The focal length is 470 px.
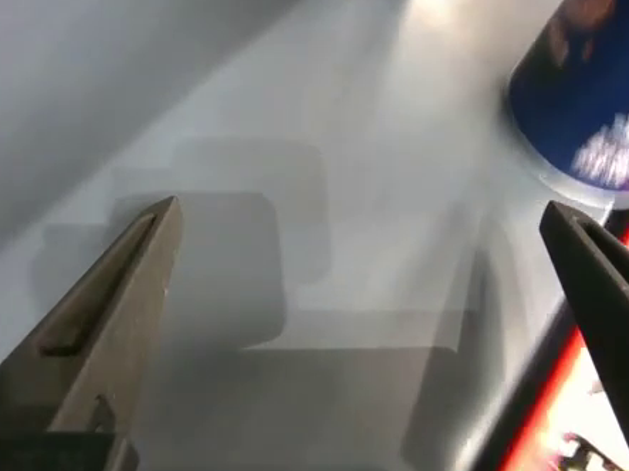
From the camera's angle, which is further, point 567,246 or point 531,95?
point 531,95

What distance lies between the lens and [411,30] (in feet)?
0.552

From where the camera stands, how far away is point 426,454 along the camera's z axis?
0.114 metres

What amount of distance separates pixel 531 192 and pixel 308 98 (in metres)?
0.078

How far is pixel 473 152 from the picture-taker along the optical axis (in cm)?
14.9

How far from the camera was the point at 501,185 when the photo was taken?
5.69 inches

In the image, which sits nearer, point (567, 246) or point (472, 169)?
point (567, 246)

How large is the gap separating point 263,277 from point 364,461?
0.053 metres

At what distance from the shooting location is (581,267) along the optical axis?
10.3 cm

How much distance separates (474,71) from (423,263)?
76 mm

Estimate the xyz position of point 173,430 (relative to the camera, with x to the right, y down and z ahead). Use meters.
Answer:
(-0.034, 0.047, 0.113)

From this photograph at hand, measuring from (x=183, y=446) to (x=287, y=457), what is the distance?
0.082ft

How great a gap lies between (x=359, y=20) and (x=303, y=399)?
0.432 ft

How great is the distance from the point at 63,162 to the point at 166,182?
32 millimetres

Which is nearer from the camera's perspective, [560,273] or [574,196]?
[560,273]

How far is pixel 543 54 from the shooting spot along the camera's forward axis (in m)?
0.134

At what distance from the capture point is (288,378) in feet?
0.391

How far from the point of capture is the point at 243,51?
0.160 meters

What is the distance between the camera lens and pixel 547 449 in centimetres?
12.0

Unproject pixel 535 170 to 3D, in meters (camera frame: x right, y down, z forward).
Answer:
(0.071, -0.021, 0.147)

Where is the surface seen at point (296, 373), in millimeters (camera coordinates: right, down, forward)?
(-5, 36, 120)
